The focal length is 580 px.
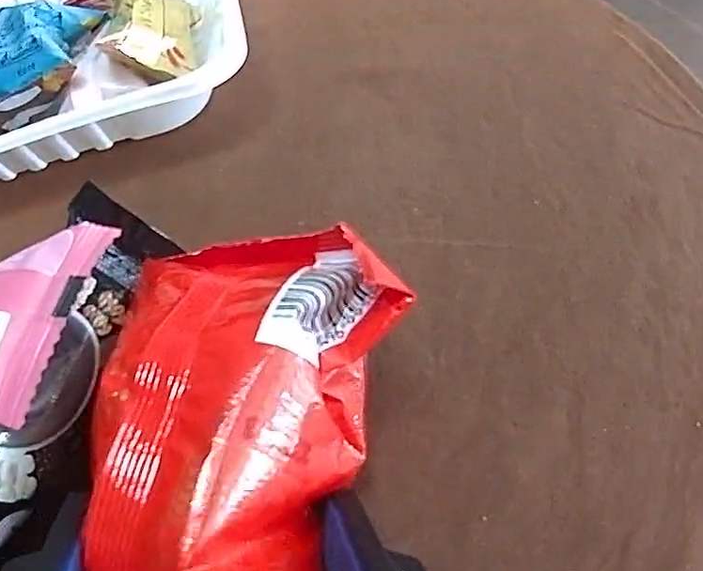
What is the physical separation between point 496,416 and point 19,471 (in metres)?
0.109

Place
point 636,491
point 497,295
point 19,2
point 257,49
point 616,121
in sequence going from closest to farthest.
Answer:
point 636,491
point 497,295
point 616,121
point 257,49
point 19,2

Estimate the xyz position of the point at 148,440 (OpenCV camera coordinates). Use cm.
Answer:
(-3.6, 2.7, 9.4)

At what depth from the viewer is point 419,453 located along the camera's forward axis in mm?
128

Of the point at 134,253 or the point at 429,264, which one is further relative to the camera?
the point at 429,264

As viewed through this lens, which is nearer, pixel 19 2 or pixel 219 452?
pixel 219 452

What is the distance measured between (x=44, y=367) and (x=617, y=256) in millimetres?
152

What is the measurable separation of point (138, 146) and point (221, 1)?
0.231 feet

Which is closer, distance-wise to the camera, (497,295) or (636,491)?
(636,491)

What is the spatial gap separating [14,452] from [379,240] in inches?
4.38

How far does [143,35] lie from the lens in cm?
20.5

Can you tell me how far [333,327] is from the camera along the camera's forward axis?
11.7 centimetres

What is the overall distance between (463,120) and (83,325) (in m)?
0.144

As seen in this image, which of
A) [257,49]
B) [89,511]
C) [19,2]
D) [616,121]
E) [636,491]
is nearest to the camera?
[89,511]

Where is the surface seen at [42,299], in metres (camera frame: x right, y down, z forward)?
(-0.061, 0.002, 0.103)

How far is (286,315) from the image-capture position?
0.112 meters

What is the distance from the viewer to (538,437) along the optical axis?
12.8 cm

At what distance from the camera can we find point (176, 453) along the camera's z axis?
9.2cm

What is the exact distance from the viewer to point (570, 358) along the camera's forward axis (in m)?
0.139

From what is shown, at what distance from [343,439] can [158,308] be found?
0.153 ft

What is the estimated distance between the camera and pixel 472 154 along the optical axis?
183mm

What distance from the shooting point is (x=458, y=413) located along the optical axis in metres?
0.133

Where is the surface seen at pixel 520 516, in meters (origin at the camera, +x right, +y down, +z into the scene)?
(0.040, 0.049, 0.118)
